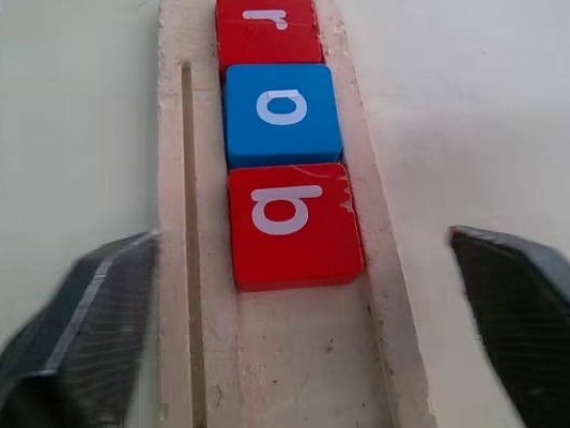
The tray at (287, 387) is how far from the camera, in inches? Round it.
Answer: Roughly 4in.
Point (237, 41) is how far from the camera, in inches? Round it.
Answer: Roughly 5in.
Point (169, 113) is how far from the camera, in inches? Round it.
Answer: Roughly 5in.
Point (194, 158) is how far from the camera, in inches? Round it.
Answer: Roughly 5in.
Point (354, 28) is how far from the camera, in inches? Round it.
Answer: Roughly 6in.
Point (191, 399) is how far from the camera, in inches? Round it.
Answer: Roughly 4in.
